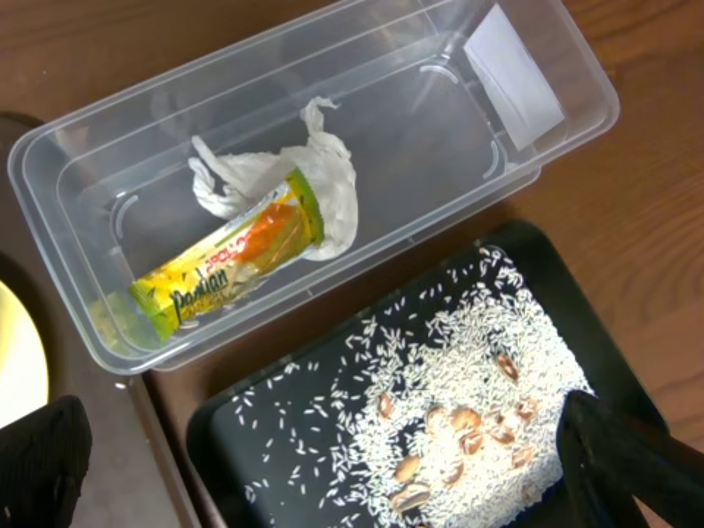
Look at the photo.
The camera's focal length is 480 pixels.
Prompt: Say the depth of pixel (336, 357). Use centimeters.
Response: 33.3 cm.

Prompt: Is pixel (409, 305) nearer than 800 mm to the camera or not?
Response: Yes.

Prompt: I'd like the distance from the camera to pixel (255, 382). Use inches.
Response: 12.6 in.

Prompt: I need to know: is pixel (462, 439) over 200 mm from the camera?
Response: Yes.

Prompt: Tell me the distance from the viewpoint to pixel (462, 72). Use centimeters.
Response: 38.2 cm.

